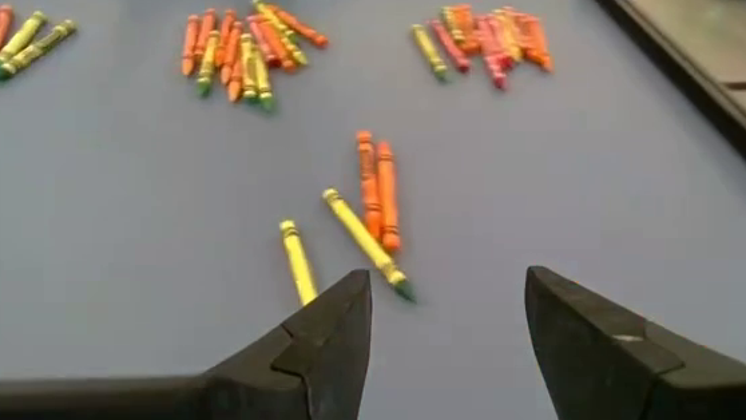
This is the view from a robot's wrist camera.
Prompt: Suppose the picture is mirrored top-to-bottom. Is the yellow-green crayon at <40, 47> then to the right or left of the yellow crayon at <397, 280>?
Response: left

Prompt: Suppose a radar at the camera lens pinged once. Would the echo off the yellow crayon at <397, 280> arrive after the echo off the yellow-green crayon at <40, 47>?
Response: no

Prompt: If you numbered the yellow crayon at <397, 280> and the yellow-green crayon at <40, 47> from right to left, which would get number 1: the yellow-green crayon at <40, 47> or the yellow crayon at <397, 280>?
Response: the yellow crayon

